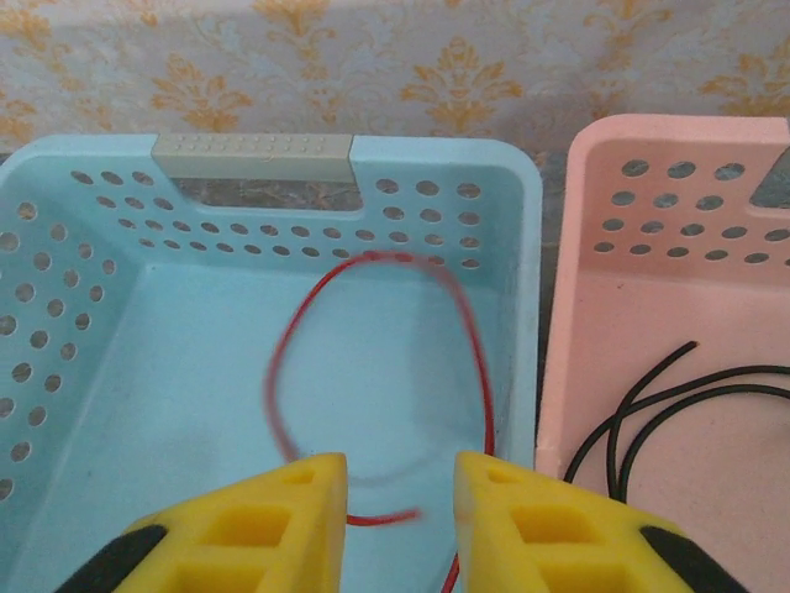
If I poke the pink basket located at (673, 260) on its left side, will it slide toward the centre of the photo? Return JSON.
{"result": "no"}
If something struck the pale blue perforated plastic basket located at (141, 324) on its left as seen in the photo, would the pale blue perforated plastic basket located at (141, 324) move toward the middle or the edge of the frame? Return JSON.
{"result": "the middle"}
